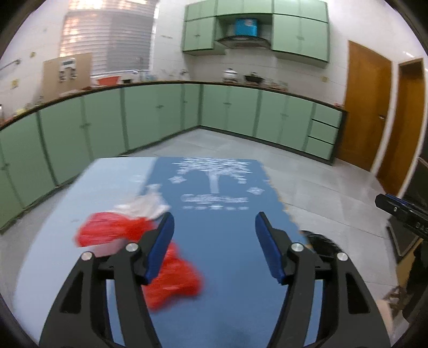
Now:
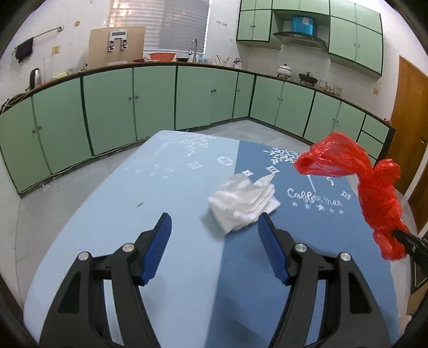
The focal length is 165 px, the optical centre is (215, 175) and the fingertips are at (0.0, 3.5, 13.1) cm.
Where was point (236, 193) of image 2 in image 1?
[130, 204]
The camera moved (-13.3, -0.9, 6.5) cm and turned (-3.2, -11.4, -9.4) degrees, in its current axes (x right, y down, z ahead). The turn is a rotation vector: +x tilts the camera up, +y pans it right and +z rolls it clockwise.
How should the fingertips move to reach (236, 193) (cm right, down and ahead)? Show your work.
In image 1: (130, 204)
Lens distortion: too large to triangulate
Estimated depth ~ 21.9 cm
Right of the camera = (x - centre x) * depth / focal length = (236 - 215) * 21.9 / 165 = 2.8 cm
Down from the camera = (y - centre y) * depth / focal length = (193 - 175) * 21.9 / 165 = 2.4 cm
From the fingertips = (right, down, depth) - fingertips = (2.8, 2.4, 21.9) - (0.0, 3.5, 13.1) = (2.8, -1.1, 8.8) cm
Between the fingers? no
